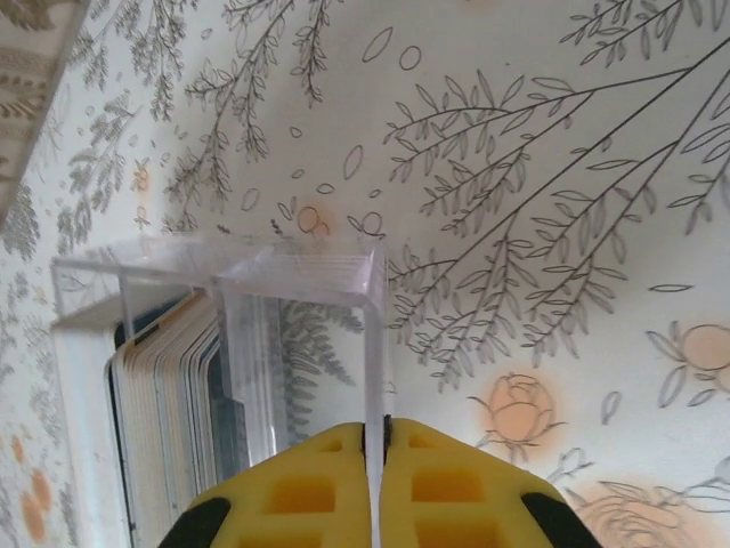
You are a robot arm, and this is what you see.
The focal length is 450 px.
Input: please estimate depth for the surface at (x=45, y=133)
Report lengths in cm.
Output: Roughly 22.9 cm.
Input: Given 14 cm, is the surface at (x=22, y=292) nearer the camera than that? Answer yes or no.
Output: no
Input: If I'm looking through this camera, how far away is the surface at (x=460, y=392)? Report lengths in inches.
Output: Around 4.9 in.
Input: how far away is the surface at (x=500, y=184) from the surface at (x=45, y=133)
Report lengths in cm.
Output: roughly 24.0 cm
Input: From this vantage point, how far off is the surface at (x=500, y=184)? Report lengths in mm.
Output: 109 mm or so.
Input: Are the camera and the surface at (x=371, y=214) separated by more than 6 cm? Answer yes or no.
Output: yes
